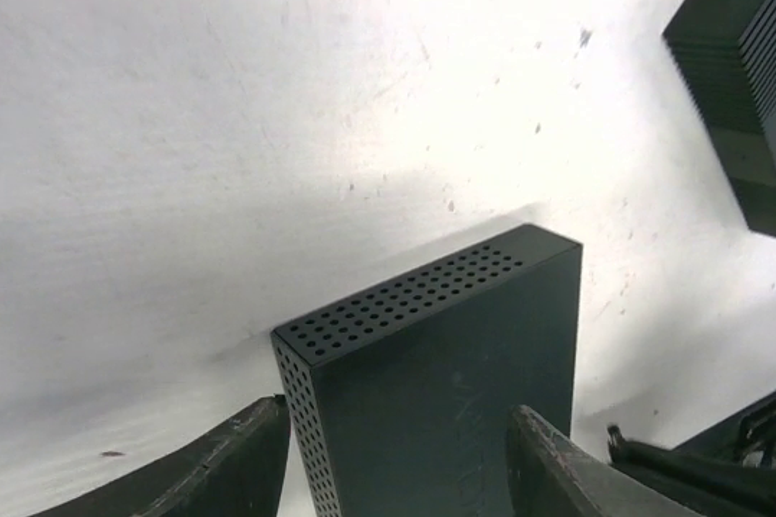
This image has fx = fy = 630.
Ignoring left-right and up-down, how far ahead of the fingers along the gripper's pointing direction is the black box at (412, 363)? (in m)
around 0.026m

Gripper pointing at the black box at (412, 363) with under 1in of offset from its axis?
yes

